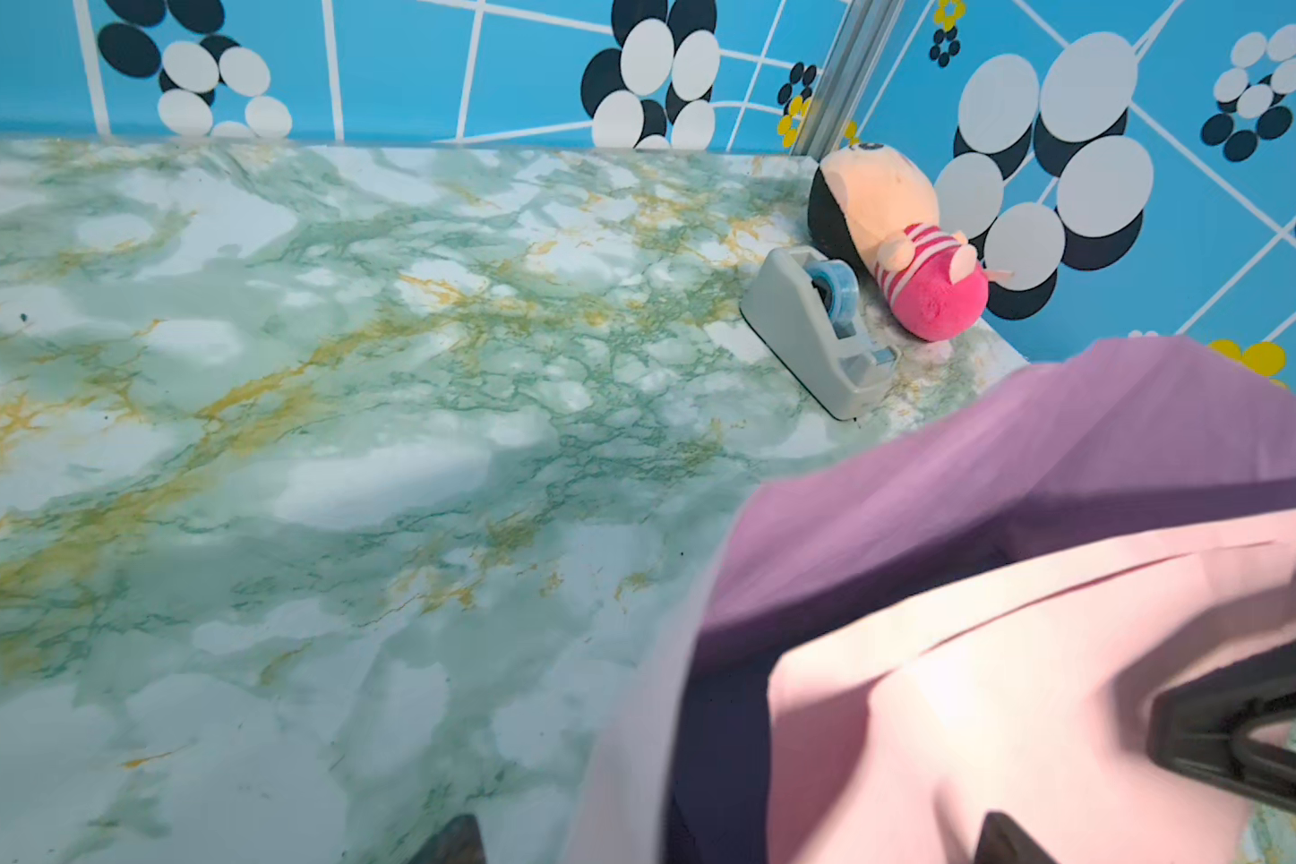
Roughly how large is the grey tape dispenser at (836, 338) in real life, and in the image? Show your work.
Physical span ≈ 11.8 cm
Edge pixels: (765, 259), (886, 392)
Span in the image = sqrt((886 - 765)^2 + (392 - 259)^2) = 180 px
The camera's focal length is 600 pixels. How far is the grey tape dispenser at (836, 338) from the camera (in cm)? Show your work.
Depth = focal length * physical span / span in the image = 600 * 11.8 / 180 = 39.3 cm
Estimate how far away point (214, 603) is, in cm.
20.9
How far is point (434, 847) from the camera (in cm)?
8.2
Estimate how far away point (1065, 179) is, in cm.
56.6
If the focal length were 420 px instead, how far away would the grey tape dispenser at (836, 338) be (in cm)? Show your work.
Depth = focal length * physical span / span in the image = 420 * 11.8 / 180 = 27.5 cm
